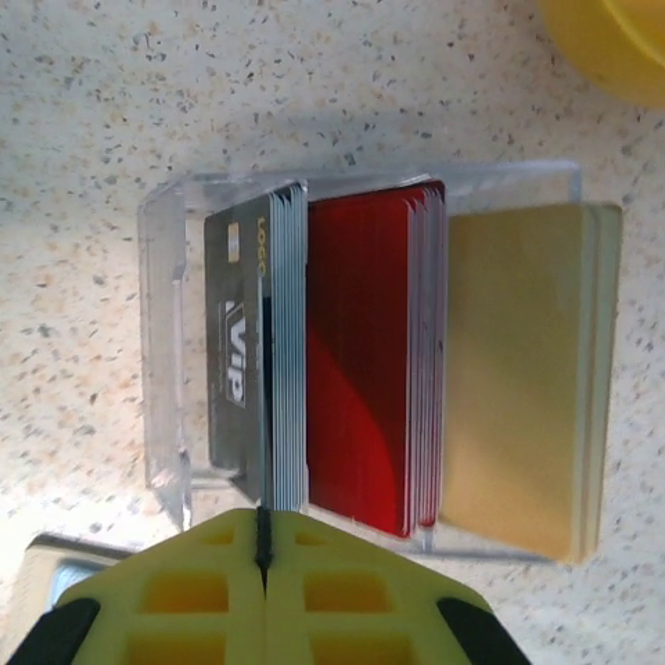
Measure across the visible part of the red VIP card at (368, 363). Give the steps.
Real size ≈ 8.7 cm
Endpoints: (363, 523), (375, 192)
Size in pixels = √((375 - 363)² + (523 - 192)²) = 331 px
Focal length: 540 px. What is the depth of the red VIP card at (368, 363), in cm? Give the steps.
Distance from the camera = focal length · real size / size in pixels = 540 · 8.7 / 331 = 14.2 cm
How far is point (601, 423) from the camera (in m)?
0.127
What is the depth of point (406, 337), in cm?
13.3
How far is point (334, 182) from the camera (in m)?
0.191
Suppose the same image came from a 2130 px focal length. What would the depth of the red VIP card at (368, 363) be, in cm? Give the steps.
Distance from the camera = focal length · real size / size in pixels = 2130 · 8.7 / 331 = 56.0 cm
